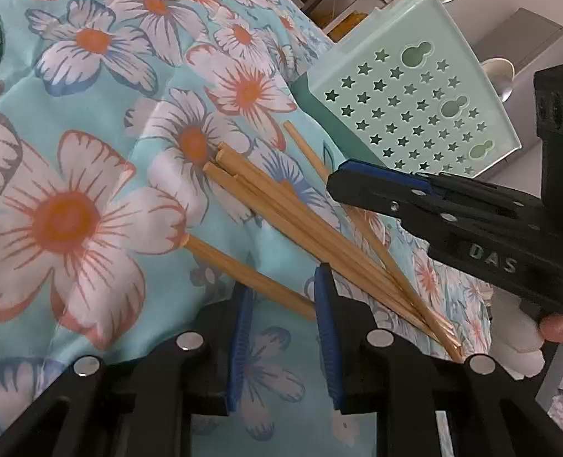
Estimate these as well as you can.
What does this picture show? A robot gripper reaches toward thin wooden sticks lying on a blue flowered cloth, with a pale green perforated object and another dark robot arm nearby.
What depth would a depth sensor at the camera report for the spot at [80, 46]? 4.1 inches
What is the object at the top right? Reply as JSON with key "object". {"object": "pale green plastic rack with patterned holes"}
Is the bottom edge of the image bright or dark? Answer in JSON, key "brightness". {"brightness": "dark"}
From where this photo was taken, how far away is the green rack at [413, 102]? 9.5 inches
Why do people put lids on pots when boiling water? A lid traps heat, so the water boils faster.
If I'm looking through this camera, how far away is the spot at [349, 259]? 6.9 inches
